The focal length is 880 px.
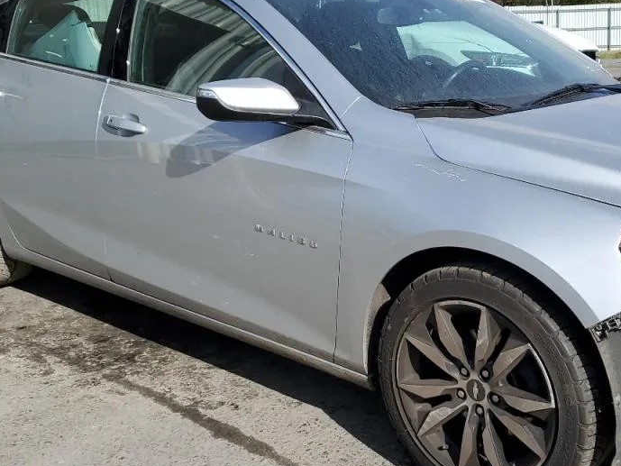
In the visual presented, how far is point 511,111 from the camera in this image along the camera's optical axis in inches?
117

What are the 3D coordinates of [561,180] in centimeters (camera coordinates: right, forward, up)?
(72, 249, 15)

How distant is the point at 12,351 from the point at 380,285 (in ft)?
6.98

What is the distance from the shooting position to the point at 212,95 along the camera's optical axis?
9.44ft

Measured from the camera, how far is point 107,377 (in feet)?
12.8

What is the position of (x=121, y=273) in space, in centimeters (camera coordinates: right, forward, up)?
(-78, 382, -17)

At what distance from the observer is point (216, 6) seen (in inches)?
137

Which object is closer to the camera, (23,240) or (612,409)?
(612,409)

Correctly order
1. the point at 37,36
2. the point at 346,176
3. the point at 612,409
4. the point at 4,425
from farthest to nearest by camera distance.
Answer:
the point at 37,36 → the point at 4,425 → the point at 346,176 → the point at 612,409

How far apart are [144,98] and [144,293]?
802mm

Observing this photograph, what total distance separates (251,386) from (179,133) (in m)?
1.09

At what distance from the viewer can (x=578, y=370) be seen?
7.90 feet

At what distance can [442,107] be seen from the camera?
2.96m

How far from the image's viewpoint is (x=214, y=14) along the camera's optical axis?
3.48 meters

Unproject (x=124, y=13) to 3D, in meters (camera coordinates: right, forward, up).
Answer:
(-0.77, 3.81, 0.92)

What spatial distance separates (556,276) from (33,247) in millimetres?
2776

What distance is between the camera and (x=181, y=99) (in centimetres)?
346

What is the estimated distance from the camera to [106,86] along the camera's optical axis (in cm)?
377

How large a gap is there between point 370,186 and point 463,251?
0.38 m

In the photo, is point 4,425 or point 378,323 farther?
point 4,425

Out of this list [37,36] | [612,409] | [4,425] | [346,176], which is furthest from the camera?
[37,36]

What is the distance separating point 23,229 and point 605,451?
9.60 feet

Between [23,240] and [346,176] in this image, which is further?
[23,240]
